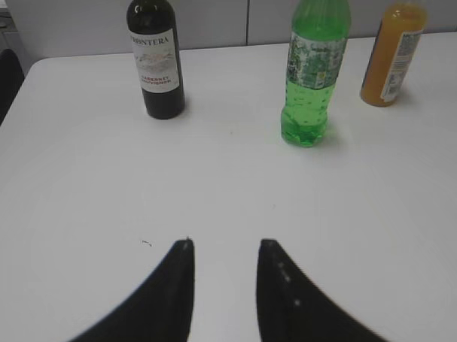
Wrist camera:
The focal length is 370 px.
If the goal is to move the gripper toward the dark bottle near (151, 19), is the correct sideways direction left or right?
left
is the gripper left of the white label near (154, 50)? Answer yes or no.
no
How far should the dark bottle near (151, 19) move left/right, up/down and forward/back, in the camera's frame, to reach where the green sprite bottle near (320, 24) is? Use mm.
185 millimetres right; 35 millimetres down; 73 millimetres back
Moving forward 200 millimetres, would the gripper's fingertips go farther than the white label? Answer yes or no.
no
